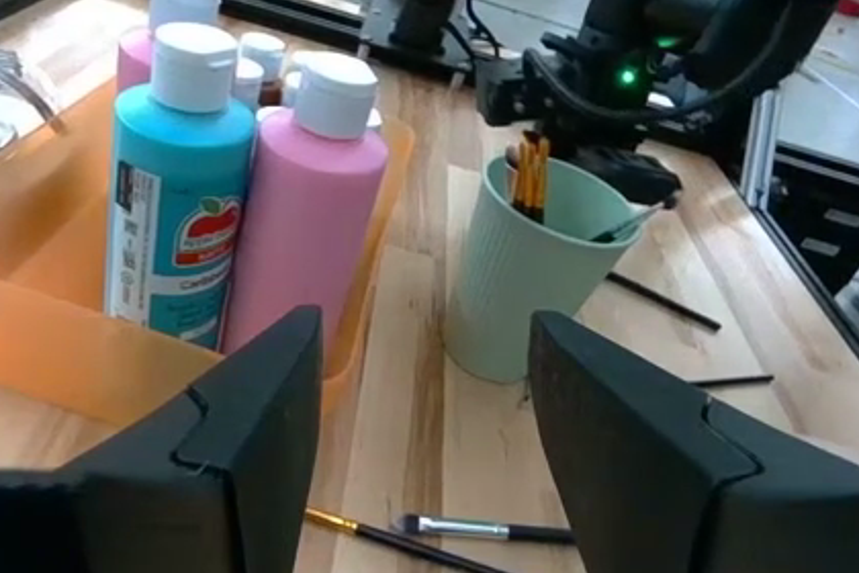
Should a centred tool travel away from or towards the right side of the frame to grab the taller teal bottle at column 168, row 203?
Away from
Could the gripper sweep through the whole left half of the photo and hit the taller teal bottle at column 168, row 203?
Yes
